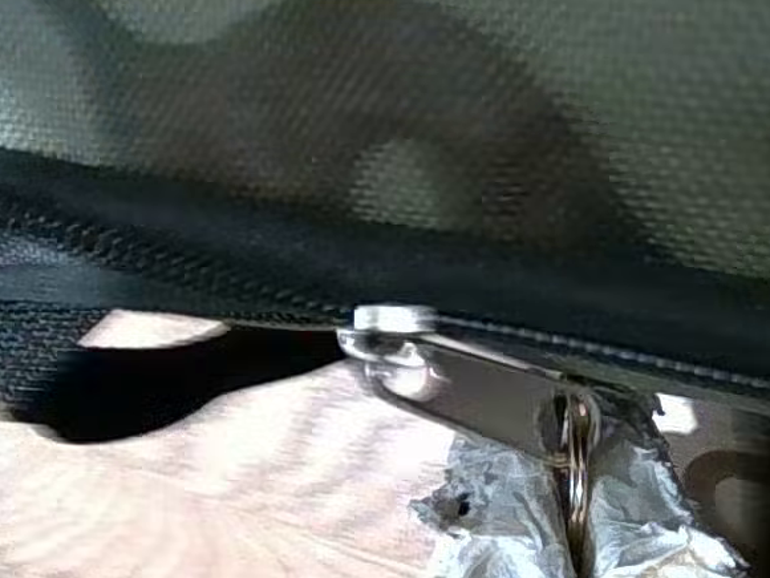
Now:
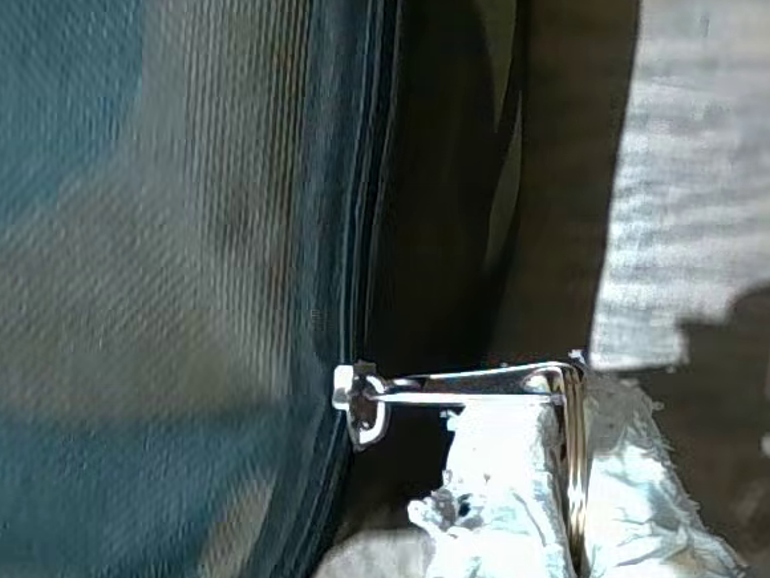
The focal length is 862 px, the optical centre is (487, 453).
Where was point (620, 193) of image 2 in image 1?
out of view
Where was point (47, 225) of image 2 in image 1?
out of view
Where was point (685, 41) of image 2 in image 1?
out of view
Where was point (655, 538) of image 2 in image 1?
on the gripper
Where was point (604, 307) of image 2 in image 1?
out of view
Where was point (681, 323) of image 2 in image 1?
out of view
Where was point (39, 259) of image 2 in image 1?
out of view
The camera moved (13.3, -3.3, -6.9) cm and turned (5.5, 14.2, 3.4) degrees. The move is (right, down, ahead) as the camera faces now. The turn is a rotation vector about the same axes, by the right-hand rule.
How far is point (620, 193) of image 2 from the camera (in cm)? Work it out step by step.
Match in image 1: out of view, so can't triangulate
Depth by eye ~ 27.4 cm
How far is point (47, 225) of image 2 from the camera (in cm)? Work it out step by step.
Match in image 1: out of view, so can't triangulate
Depth by eye ~ 11.9 cm
